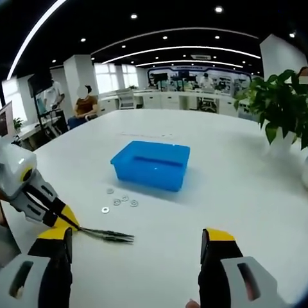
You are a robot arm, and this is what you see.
For this image, determine the depth of the tweezers at (103, 234).
A. 18.1 in B. 11.6 in C. 28.2 in D. 7.5 in
Answer:
D. 7.5 in
ok so the point at (54, 169) and the point at (198, 200), which one is further away from the camera in this shot
A. the point at (54, 169) B. the point at (198, 200)
Answer:
A. the point at (54, 169)
Straight-line distance, the tweezers at (103, 234) to the point at (60, 101)?
A. 100.4 in B. 147.0 in
Answer:
A. 100.4 in
The point at (149, 123): less than 10 in from camera?
A. No B. Yes
Answer:
A. No
I'd like to know which is nearer the camera: the point at (55, 156) or the point at (146, 104).
A. the point at (55, 156) B. the point at (146, 104)
Answer:
A. the point at (55, 156)
Along the optical axis, what's the offset from the point at (60, 101) to the point at (31, 106)?
A. 9.5 in B. 20.4 in
Answer:
B. 20.4 in
I want to know how far the point at (149, 123) is from the point at (198, 200).
A. 102.4 in B. 47.1 in C. 21.7 in
Answer:
C. 21.7 in
